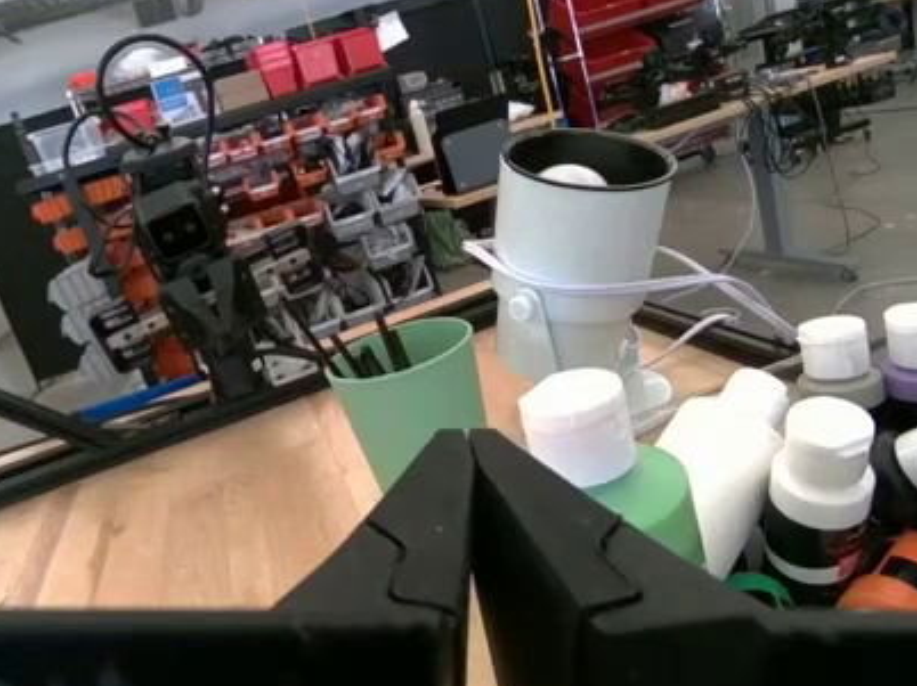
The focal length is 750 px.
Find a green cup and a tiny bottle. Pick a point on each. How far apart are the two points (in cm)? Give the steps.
Green cup: at (420, 399), depth ≈ 38.9 cm
Tiny bottle: at (822, 486), depth ≈ 26.8 cm
Offset across the image ≈ 14.2 cm
Depth offset = 38.9 - 26.8 = 12.1 cm
Distance = √(offset across the image² + depth offset²) = √(14.2² + 12.1²) = 18.7 cm
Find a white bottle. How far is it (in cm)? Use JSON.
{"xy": [719, 434], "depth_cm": 30.2}
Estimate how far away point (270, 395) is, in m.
0.756
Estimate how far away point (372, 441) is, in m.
0.409
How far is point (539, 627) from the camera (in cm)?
7.0
